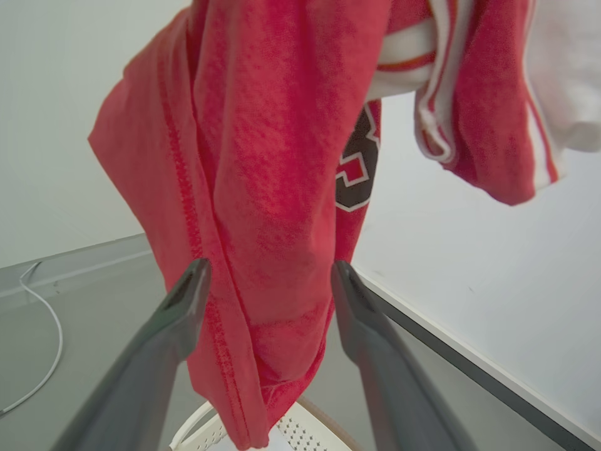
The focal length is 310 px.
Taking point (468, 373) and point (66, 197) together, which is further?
point (468, 373)

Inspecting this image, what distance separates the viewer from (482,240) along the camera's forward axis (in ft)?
2.185

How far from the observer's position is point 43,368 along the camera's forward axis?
19.13 inches

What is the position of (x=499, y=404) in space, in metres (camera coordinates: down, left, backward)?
(0.387, -0.432, -0.650)

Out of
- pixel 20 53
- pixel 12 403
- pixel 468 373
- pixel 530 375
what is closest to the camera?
pixel 12 403

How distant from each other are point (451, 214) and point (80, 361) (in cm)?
82.7

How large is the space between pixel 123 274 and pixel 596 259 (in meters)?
1.004

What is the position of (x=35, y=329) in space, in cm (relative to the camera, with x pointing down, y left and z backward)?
(20.7, 53.3, -54.4)

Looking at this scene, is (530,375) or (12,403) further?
(530,375)

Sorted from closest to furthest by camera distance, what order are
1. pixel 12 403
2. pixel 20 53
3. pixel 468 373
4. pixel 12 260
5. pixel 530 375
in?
pixel 12 403
pixel 20 53
pixel 12 260
pixel 530 375
pixel 468 373

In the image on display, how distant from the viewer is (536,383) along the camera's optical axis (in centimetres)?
63.4

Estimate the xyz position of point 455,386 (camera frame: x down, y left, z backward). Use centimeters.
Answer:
(35.9, -34.7, -67.6)

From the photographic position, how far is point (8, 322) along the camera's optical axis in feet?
1.732

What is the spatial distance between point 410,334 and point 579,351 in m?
0.336

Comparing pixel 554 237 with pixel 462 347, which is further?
pixel 462 347

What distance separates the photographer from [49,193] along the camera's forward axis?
56.9 centimetres

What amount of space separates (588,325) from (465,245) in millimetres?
254

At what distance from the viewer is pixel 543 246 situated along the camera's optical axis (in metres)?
0.590

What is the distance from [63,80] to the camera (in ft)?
1.736

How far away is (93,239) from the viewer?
0.670 metres

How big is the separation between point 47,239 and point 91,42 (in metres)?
0.402

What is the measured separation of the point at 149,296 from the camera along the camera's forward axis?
2.395ft

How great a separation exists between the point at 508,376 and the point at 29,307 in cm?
104.0
